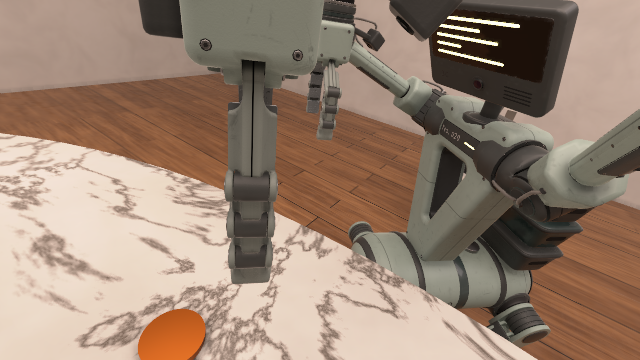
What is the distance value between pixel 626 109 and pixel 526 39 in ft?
10.165

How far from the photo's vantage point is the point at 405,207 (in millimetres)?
2136

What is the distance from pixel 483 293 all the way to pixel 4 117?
3.670 m

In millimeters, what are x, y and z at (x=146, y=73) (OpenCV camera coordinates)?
(-2359, -1448, 3903)

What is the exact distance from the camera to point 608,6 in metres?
2.322

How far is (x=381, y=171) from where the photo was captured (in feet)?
8.466

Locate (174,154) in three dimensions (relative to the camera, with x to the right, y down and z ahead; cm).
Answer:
(-117.9, -20.7, 232.7)

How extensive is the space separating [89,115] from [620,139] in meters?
3.534

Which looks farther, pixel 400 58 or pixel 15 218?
pixel 400 58

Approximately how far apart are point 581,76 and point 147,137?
3.876m

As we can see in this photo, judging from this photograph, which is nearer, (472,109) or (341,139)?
(472,109)

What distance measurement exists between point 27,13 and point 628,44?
5.416 meters

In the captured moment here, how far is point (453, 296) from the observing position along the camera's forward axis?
0.797 m

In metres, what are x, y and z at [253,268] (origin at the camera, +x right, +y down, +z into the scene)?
(-0.039, 0.051, 0.167)

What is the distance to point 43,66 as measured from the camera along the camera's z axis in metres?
3.051

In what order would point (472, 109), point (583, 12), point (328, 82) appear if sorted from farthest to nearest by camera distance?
1. point (583, 12)
2. point (472, 109)
3. point (328, 82)

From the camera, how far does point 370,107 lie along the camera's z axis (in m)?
3.818

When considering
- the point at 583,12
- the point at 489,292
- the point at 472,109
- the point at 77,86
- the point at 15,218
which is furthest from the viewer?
the point at 77,86

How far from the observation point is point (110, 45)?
3453 millimetres

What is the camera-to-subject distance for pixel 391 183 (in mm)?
2418

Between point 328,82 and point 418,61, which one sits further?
point 418,61

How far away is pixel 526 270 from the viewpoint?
0.870 metres

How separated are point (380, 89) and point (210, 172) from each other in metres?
2.439
